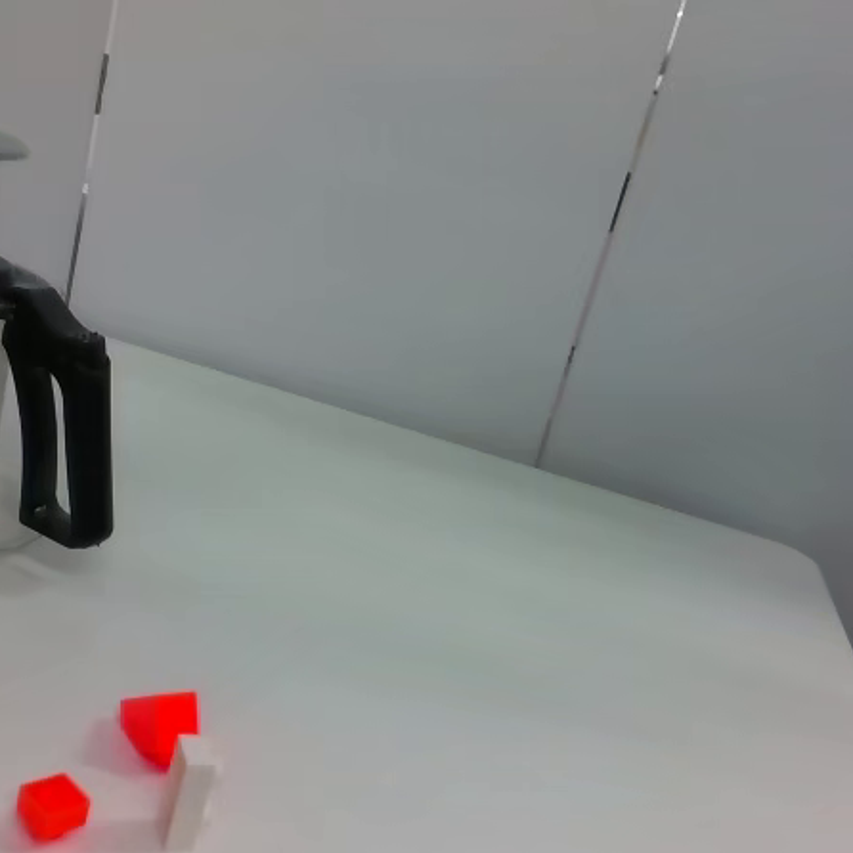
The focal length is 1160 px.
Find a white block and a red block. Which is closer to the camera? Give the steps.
White block: at (194, 769), depth ≈ 35.3 cm
Red block: at (155, 721), depth ≈ 40.0 cm
Comparison: 35.3 < 40.0
Closer to the camera: white block
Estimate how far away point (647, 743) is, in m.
0.50
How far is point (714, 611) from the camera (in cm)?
67.2
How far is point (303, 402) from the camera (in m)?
0.88
